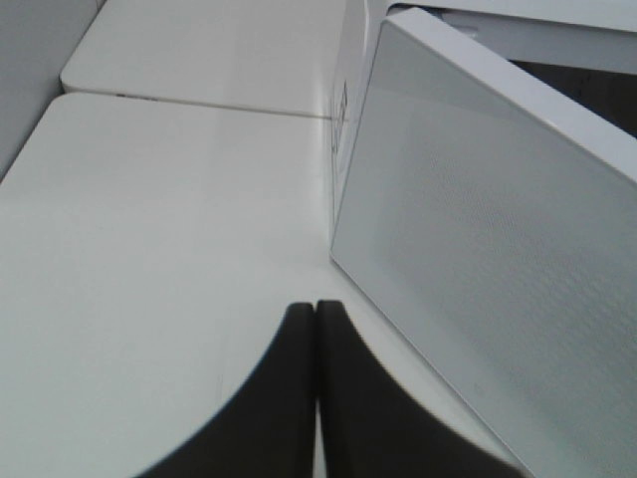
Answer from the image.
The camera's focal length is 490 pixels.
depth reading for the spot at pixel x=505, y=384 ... 14.0 inches
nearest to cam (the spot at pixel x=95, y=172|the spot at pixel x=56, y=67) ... the spot at pixel x=95, y=172
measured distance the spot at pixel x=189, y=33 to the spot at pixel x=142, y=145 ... 11.0 inches
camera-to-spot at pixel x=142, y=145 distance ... 23.2 inches
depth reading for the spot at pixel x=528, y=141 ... 10.4 inches
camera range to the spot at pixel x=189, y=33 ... 30.7 inches
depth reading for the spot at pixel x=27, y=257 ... 18.3 inches
